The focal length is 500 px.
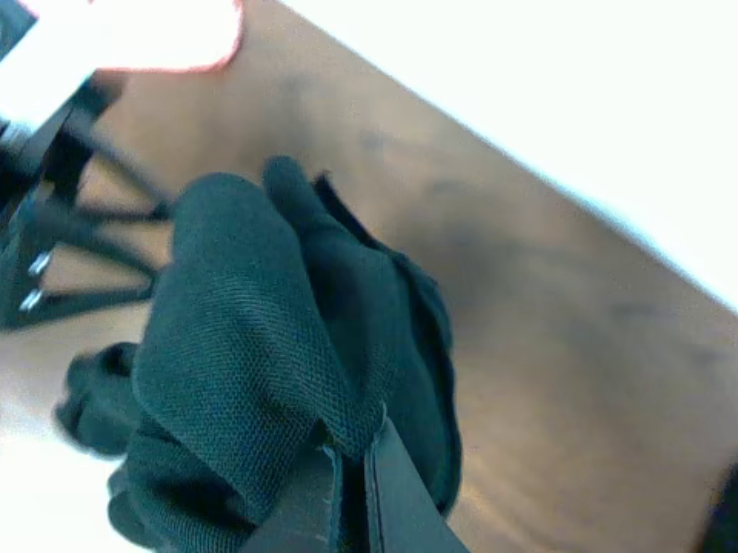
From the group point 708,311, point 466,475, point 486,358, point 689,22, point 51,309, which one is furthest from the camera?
point 708,311

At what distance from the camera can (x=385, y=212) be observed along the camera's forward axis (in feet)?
1.76

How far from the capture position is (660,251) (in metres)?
0.56

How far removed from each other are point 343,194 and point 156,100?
0.768 ft

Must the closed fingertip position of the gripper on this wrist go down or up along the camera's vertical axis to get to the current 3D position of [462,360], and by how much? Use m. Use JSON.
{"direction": "down", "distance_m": 0.049}

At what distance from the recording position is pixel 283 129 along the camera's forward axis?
553mm

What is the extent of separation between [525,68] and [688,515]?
0.46 metres

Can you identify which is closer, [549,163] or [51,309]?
[51,309]

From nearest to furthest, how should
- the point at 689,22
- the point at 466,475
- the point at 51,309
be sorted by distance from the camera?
1. the point at 51,309
2. the point at 689,22
3. the point at 466,475

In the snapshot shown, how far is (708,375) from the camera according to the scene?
52.8 cm

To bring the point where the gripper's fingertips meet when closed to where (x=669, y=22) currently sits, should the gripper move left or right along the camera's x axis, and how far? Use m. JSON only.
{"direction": "right", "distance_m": 0.230}

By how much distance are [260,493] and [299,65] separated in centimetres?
57.2

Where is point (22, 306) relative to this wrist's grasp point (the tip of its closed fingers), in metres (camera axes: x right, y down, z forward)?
(-0.157, -0.021, 0.129)

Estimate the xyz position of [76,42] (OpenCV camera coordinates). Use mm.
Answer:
(-122, -97, 202)

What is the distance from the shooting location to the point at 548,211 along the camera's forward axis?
56.4cm

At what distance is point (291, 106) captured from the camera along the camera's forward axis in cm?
56.3

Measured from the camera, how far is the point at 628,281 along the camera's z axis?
550 millimetres

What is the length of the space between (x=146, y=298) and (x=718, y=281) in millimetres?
574

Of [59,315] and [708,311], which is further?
[708,311]

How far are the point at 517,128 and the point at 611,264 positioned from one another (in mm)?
182

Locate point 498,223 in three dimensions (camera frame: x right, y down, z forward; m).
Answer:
(0.142, -0.058, 0.551)

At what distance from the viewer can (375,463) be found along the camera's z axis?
7.3 centimetres

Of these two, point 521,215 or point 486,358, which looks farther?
point 521,215

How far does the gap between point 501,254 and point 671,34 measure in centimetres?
24.2

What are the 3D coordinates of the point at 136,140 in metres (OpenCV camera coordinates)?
(-0.250, -0.146, 0.526)

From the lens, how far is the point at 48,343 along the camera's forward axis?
17.86 inches

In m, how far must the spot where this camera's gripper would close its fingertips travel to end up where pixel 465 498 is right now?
0.41
